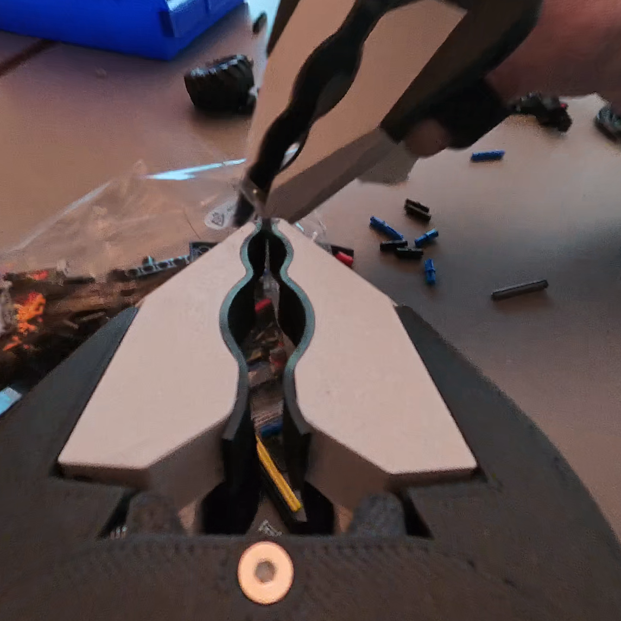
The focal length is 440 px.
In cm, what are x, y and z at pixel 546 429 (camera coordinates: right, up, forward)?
(10.3, -5.1, 21.3)

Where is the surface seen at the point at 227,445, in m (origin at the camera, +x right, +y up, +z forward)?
(-0.014, -0.021, 0.071)

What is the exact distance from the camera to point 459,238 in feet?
0.92

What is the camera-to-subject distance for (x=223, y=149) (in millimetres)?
323

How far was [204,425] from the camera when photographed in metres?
0.07

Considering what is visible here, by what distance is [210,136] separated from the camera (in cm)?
33.2

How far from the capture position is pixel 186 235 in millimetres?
264

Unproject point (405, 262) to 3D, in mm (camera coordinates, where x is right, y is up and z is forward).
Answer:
(55, 30, 266)

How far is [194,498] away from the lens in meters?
0.07

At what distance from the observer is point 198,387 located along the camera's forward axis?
0.08 meters

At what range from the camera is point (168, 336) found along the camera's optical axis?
8.6 cm

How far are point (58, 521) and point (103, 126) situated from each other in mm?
357

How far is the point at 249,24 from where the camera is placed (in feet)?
1.50
